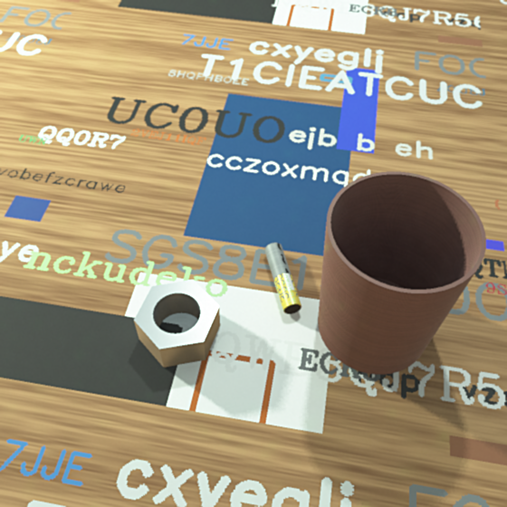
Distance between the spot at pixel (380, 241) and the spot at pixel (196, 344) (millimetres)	112
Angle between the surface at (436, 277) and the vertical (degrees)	3
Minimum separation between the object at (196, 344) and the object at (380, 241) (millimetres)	53
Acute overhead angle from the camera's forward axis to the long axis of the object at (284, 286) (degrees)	14
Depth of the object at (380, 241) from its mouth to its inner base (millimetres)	79
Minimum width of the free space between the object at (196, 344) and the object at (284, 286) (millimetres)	35
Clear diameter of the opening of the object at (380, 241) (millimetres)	66
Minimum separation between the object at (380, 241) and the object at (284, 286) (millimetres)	9
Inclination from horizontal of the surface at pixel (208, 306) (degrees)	0
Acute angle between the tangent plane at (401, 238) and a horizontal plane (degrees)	87
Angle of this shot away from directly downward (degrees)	37
